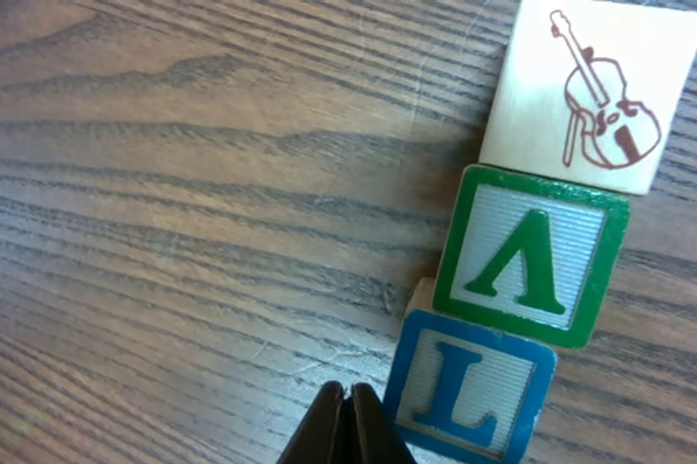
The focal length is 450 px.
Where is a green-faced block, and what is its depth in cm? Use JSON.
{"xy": [538, 226], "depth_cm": 8.1}
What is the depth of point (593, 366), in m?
0.111
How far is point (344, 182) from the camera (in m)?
0.122
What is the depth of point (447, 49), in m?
0.110
